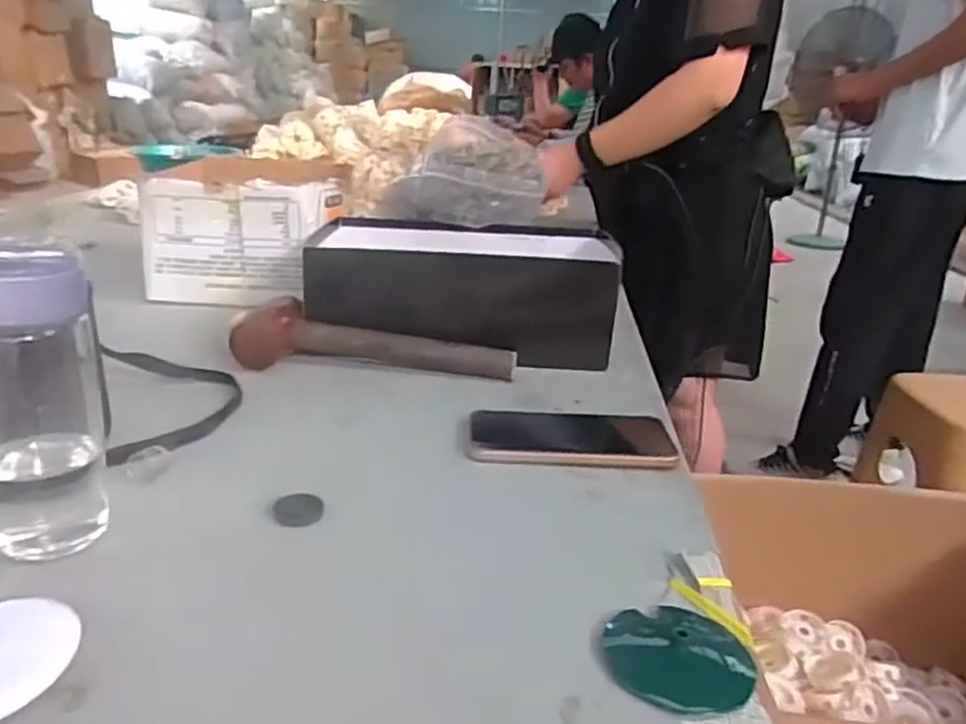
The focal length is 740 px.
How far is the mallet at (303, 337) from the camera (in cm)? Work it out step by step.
Endpoints: (229, 340), (515, 353)
Real span: about 28.5 cm
Span in pixels = sqrt((515 - 229)^2 + (353 - 340)^2) = 286 px
Distance = focal length * real span / span in pixels = 740 * 28.5 / 286 = 73.7 cm
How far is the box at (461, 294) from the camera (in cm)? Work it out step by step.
Endpoints: (302, 282), (618, 300)
Real span: about 35.7 cm
Span in pixels = sqrt((618 - 302)^2 + (300 - 282)^2) = 317 px
Distance = focal length * real span / span in pixels = 740 * 35.7 / 317 = 83.3 cm
